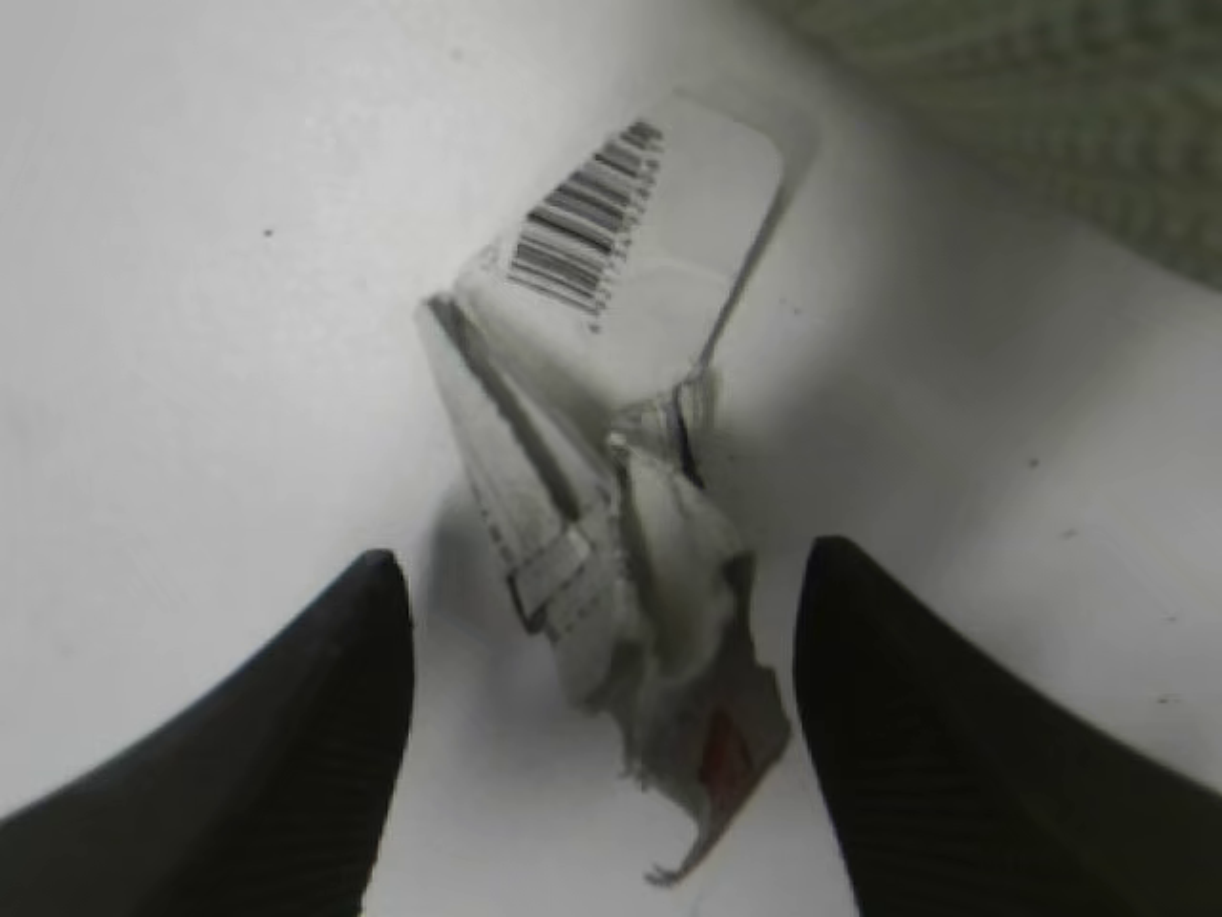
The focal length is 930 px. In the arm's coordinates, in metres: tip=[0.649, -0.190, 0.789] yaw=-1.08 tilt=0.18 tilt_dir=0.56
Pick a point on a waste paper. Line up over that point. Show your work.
Waste paper: pixel (613, 516)
Going straight down, the gripper lands at: (606, 620)
Offset right in the image ≈ 0.000 m
Offset up in the image ≈ 0.016 m
Image right, in the arm's axes = (cos(yaw), sin(yaw)) = (cos(-1.08), sin(-1.08)) = (0.471, -0.882)
Image up, in the arm's axes = (-sin(yaw), cos(yaw)) = (0.882, 0.471)
Move = offset right × image right + offset up × image up = 0.000 × (0.471, -0.882) + 0.016 × (0.882, 0.471) = (0.014, 0.008) m
Target = tip + move = (0.649, -0.190) + (0.014, 0.008) = (0.663, -0.182) m
Distance to move = √(0.014² + 0.008²) = 0.016 m
Already lined up (within 0.02 m)? 0.016 < 0.02, so yes
